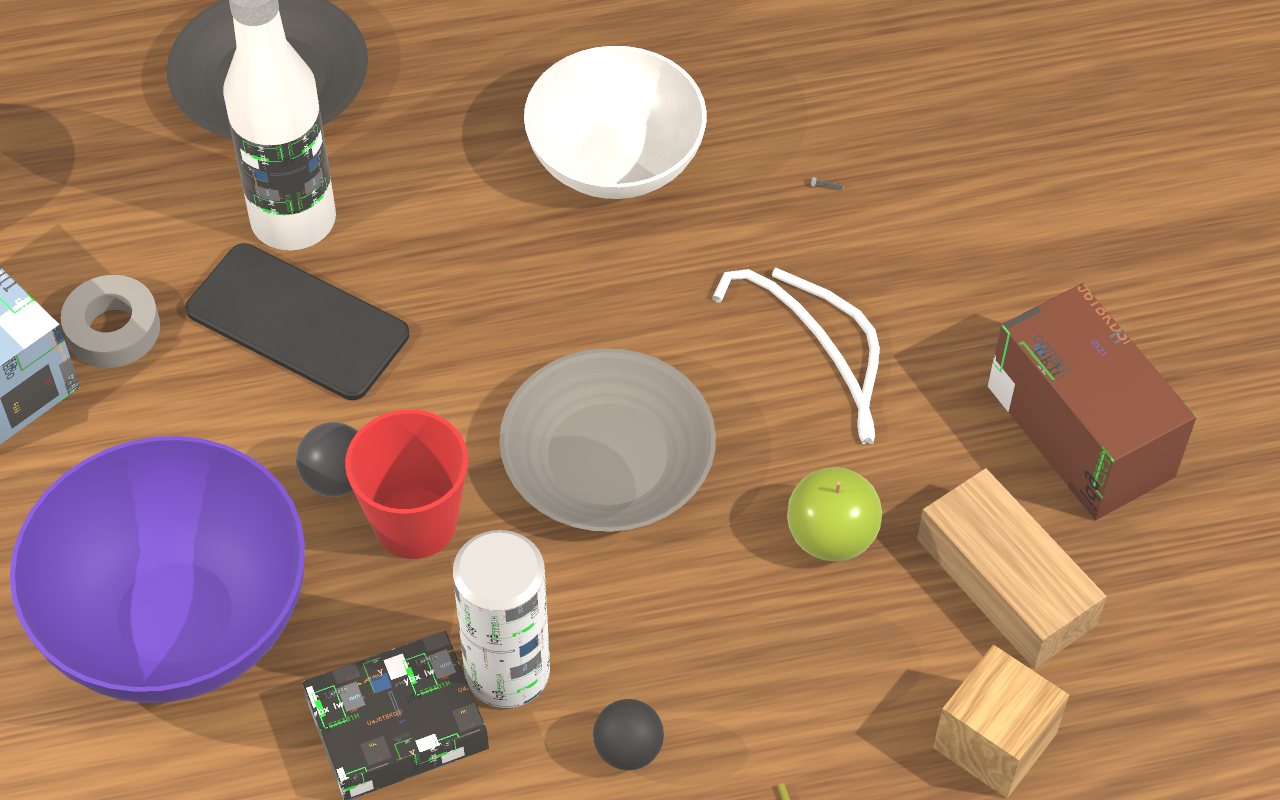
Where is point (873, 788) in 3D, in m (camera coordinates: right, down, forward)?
(0.141, 0.235, 1.514)

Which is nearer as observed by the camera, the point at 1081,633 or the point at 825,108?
the point at 1081,633

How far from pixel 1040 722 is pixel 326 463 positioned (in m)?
0.473

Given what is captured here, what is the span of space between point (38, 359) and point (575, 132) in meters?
0.416

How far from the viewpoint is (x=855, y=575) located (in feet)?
5.230

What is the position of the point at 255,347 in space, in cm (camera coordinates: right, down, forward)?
(-25.8, -3.5, 168.0)

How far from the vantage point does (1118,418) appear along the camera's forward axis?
1.572 meters

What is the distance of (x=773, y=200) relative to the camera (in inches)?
69.24

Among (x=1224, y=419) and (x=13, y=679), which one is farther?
(x=1224, y=419)

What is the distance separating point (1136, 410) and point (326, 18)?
2.175 ft

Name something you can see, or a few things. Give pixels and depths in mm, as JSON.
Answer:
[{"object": "plate", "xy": [607, 440], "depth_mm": 1644}, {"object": "box", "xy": [1090, 401], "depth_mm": 1579}]

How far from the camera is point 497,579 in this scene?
56.63 inches

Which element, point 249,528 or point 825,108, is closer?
point 249,528

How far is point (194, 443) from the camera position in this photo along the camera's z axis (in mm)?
1564

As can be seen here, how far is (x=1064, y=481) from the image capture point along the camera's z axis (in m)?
1.631

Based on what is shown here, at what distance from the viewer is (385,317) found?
1692mm

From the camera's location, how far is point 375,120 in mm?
1797

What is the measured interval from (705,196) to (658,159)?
0.146 feet
